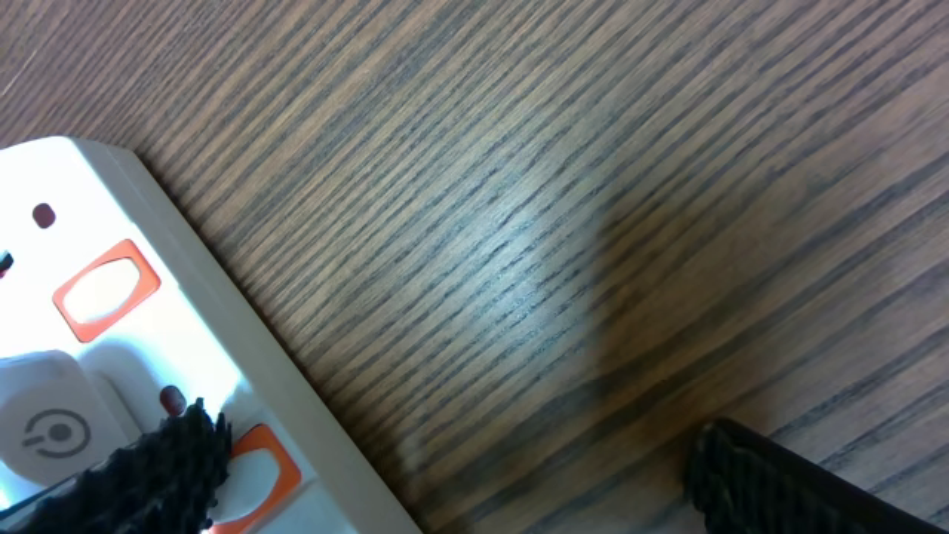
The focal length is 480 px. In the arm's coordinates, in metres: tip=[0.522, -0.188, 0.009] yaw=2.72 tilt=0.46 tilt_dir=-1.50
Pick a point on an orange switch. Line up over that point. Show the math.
Orange switch: at (103, 287)
Going straight down, the gripper lands at: (484, 416)
Gap right in the image ≈ -0.085 m
Gap up in the image ≈ 0.029 m
Image right, in the arm's axes = (cos(yaw), sin(yaw)) = (cos(2.72), sin(2.72)) = (-0.912, 0.409)
Image up, in the arm's axes = (-sin(yaw), cos(yaw)) = (-0.409, -0.912)
Move = gap right × image right + gap up × image up = -0.085 × (-0.912, 0.409) + 0.029 × (-0.409, -0.912) = (0.066, -0.061) m
Goal = tip + move = (0.522, -0.188) + (0.066, -0.061) = (0.588, -0.249) m
Length of the move = √(0.066² + (-0.061)²) = 0.090 m
Lined up to begin with (within 0.02 m)? 0.090 ≥ 0.02, so no
